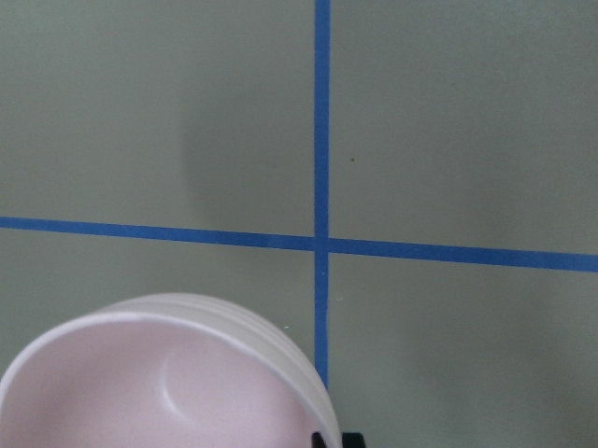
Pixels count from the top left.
**I'm wondering how far the spot at pixel <576, 116> is from the spot at pixel <219, 122>. Report lengths in mm.**
approximately 221 millimetres

**Where along the depth axis is the spot at pixel <576, 116>, counting from the camera? Report lengths in mm.**
approximately 237 millimetres

**From the spot at pixel <522, 219>, how far is the spot at pixel <328, 119>? Report lengths in mm.**
approximately 134 millimetres

**I'd like to know the distance between the spot at pixel <445, 316> and the spot at pixel <85, 101>. Report lengths in mm.**
approximately 311 millimetres

